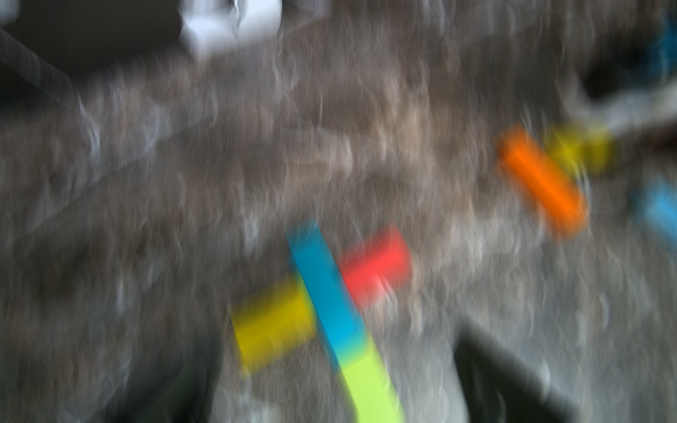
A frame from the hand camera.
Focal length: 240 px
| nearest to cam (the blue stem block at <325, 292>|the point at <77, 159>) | the blue stem block at <325, 292> |
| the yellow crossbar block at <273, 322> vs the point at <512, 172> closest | the yellow crossbar block at <273, 322> |
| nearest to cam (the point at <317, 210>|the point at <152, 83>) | the point at <317, 210> |
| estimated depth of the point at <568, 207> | 22 cm |
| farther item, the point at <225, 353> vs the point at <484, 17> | the point at <484, 17> |
